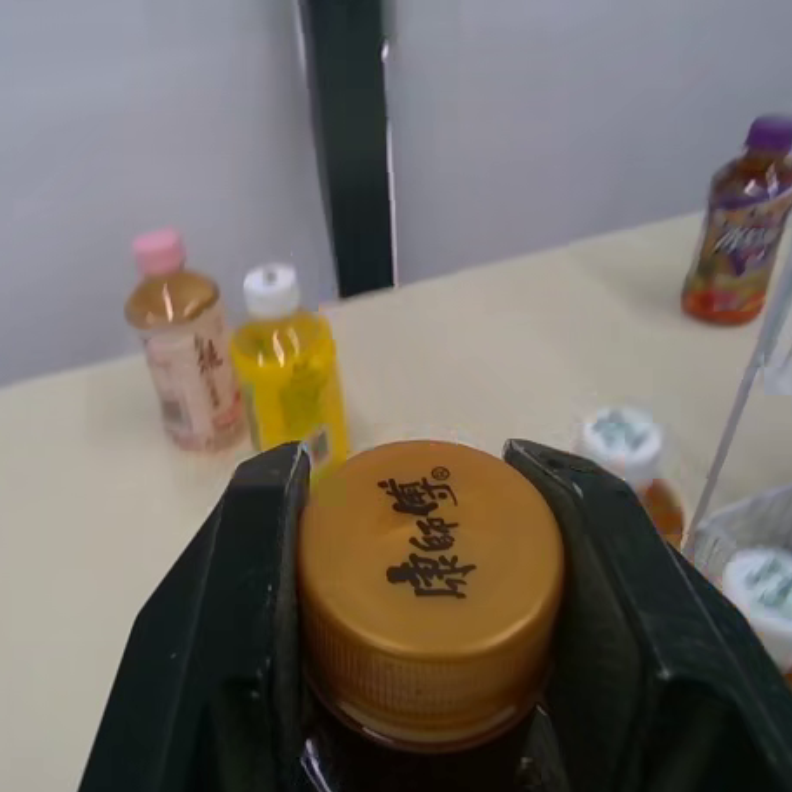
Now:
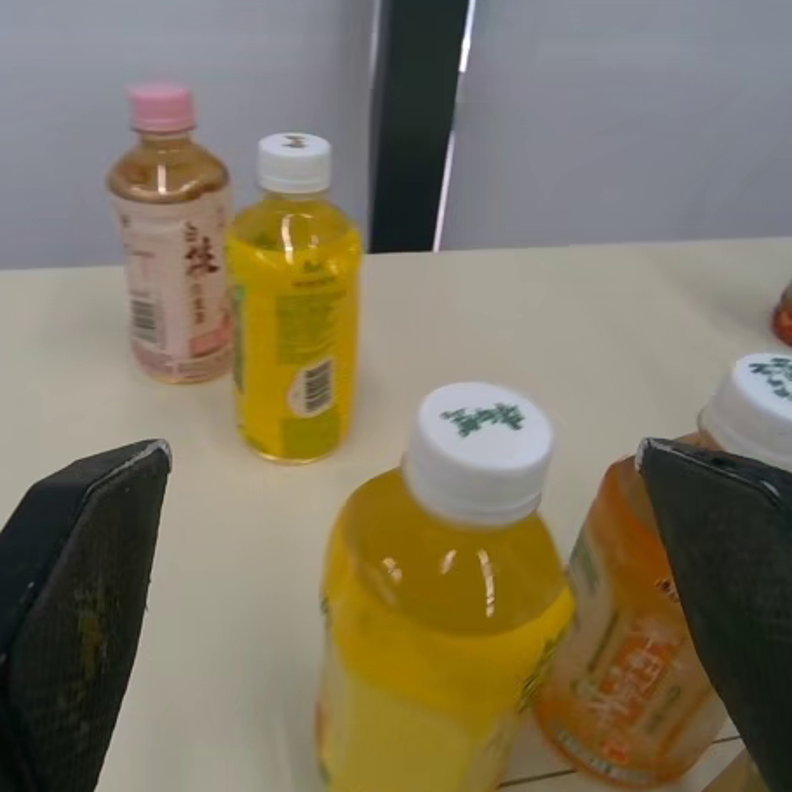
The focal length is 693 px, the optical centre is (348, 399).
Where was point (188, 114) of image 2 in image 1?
[180, 253]
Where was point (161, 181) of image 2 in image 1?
[168, 309]
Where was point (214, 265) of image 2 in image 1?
[220, 359]
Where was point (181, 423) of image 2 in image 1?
[218, 487]
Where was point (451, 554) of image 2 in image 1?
hidden
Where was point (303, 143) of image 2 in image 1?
[276, 278]
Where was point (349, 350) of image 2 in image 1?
[338, 413]
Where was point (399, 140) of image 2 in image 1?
[347, 188]
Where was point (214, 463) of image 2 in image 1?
hidden
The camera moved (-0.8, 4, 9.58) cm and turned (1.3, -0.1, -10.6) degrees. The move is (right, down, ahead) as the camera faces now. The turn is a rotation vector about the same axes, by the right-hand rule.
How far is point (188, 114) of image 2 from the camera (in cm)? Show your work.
Match in image 1: (180, 253)
Lens distortion: small
Without the rotation = (180, 253) rotated by (-1.3, 0.1, 10.6) degrees = (210, 241)
Shift in y = 241 − 114 = 127 px
Pixels from centre = 241 − 399 = -158 px
Depth = (focal length × move down − pixels from centre × move ahead) ÷ shift = (693 × 4 − (-158) × 9.58) ÷ 127 = (2772 − (-1513.64)) ÷ 127 = 4285.64 ÷ 127 = 33.7 cm
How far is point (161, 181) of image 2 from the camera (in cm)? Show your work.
Match in image 1: (168, 309)
Lens distortion: small
Without the rotation = (168, 309) rotated by (-1.3, 0.1, 10.6) degrees = (188, 294)
Shift in y = 294 − 181 = 113 px
Pixels from centre = 294 − 399 = -105 px
Depth = (focal length × move down − pixels from centre × move ahead) ÷ shift = (693 × 4 − (-105) × 9.58) ÷ 113 = (2772 − (-1005.9)) ÷ 113 = 3777.9 ÷ 113 = 33.4 cm
